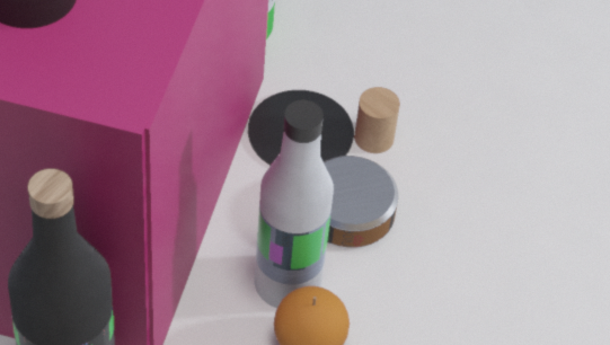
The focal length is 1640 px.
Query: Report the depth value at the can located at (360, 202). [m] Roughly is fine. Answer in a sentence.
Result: From where the picture was taken, the can located at (360, 202) is about 1.5 metres away.
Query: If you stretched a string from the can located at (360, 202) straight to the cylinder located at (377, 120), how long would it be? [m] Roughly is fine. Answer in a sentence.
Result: Taking depth into account, the can located at (360, 202) and the cylinder located at (377, 120) are 0.1 metres apart.
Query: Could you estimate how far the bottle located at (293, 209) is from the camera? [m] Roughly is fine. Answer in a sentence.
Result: From the lens, the bottle located at (293, 209) is about 1.3 metres away.
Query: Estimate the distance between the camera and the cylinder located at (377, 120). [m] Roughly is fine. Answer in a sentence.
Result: From the lens, the cylinder located at (377, 120) is about 1.5 metres away.
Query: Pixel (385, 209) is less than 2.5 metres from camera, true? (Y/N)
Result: Y
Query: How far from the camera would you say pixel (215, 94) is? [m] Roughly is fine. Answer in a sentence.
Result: Measured from the camera, pixel (215, 94) is 1.4 metres away.
